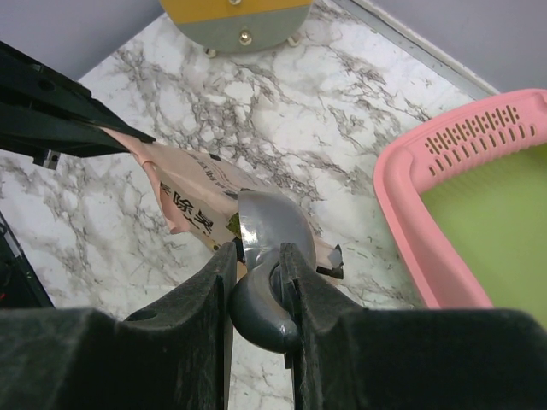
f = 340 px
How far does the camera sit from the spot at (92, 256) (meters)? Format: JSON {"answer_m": 0.533}
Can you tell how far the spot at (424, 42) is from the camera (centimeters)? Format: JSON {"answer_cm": 56.7}
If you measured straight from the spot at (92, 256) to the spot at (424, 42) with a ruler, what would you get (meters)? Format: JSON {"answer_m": 0.654}
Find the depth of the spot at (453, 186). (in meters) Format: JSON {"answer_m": 0.479}
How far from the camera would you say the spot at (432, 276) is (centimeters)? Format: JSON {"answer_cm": 36.1}
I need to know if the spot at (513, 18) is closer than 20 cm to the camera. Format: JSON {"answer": false}
